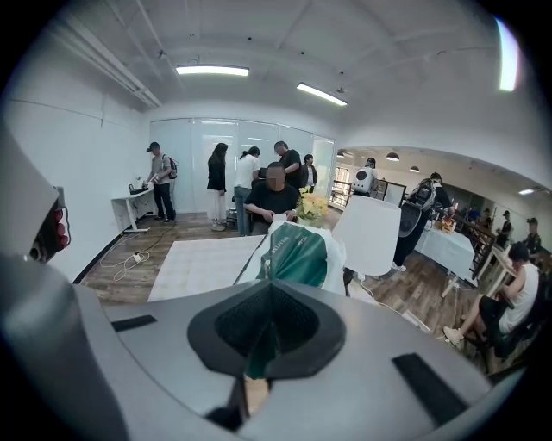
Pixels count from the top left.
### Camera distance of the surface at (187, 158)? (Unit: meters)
Around 2.673 meters

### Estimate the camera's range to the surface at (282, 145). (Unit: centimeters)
Around 207.9 centimeters

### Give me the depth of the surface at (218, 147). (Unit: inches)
Around 75.1 inches

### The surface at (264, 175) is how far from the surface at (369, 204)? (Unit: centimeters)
Around 152.6 centimeters

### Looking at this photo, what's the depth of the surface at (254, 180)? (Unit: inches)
Around 67.9 inches

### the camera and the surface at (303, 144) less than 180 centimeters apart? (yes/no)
No

